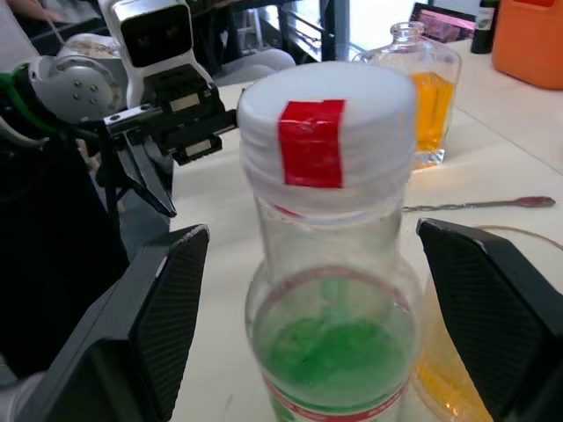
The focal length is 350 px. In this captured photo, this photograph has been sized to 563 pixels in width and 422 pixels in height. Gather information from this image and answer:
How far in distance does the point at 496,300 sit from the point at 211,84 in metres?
0.213

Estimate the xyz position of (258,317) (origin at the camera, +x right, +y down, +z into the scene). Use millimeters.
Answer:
(-7, 34, 104)

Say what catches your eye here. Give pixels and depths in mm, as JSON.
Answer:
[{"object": "cap", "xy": [327, 112], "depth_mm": 62}]

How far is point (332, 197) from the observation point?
6.6 centimetres

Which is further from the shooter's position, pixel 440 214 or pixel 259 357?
pixel 440 214

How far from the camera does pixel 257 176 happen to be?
0.228 ft

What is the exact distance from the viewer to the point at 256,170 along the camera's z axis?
0.226 feet

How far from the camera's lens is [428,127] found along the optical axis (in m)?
0.344

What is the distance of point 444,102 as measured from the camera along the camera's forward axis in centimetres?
33.0

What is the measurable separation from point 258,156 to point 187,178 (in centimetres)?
35.3

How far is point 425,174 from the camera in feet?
1.209

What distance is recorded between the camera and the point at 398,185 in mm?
70

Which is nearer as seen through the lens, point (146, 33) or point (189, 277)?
point (189, 277)

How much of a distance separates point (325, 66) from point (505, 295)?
62 mm

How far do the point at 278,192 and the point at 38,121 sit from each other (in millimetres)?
321

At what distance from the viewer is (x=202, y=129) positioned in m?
0.239

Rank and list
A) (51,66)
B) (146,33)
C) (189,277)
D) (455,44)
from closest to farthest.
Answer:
(189,277) < (146,33) < (51,66) < (455,44)

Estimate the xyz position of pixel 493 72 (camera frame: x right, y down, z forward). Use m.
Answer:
(0.341, -0.217, 0.557)
